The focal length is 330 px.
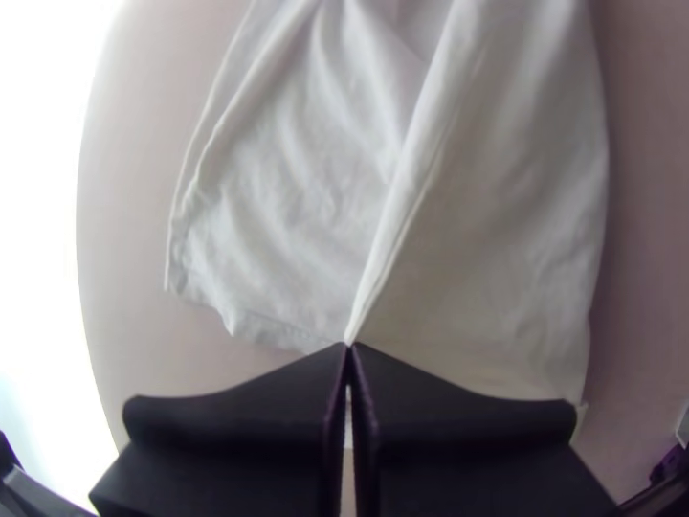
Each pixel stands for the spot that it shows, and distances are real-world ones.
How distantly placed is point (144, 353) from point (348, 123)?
0.297 meters

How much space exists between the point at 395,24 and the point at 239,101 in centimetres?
12.0

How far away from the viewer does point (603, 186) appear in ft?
0.413

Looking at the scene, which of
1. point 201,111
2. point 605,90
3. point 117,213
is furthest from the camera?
point 117,213

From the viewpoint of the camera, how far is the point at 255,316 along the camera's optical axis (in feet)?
0.718

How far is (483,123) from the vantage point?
0.144m

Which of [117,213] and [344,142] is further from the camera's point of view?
[117,213]

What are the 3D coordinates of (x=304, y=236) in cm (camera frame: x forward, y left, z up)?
(19.6, 2.4, 1.3)

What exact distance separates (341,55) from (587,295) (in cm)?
19.3

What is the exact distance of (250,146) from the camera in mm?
208

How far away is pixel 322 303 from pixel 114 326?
0.958 feet

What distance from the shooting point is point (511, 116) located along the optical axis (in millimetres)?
139

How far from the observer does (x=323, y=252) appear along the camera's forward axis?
192 millimetres

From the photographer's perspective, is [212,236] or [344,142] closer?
[344,142]

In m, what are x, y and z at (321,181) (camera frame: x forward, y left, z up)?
(0.188, 0.014, 0.045)

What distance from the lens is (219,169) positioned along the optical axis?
22.1 centimetres

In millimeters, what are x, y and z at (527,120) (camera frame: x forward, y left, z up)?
(137, -91, 70)

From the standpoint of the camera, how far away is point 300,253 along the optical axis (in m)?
0.198

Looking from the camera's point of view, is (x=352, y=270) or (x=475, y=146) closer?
(x=475, y=146)

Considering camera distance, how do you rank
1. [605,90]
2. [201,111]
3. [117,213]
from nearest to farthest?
[605,90], [201,111], [117,213]

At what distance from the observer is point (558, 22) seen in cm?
11.7

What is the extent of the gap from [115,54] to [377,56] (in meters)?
0.379

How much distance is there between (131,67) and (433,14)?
0.329 m
